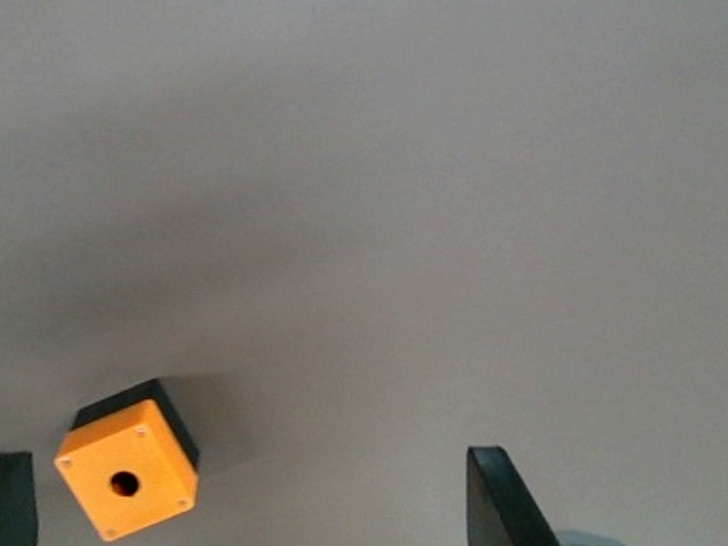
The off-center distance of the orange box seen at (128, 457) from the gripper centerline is 11 cm left.
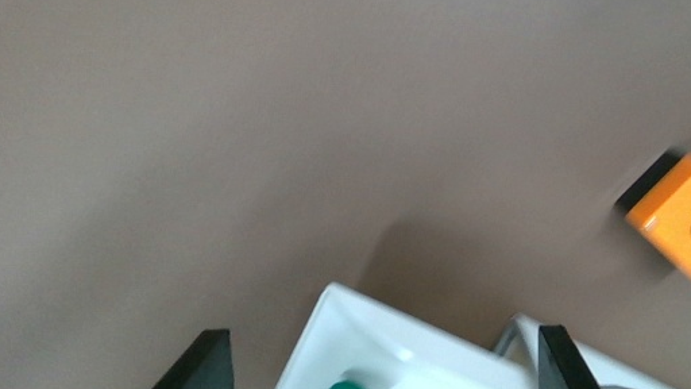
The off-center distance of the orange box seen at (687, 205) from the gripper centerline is 23 cm right.
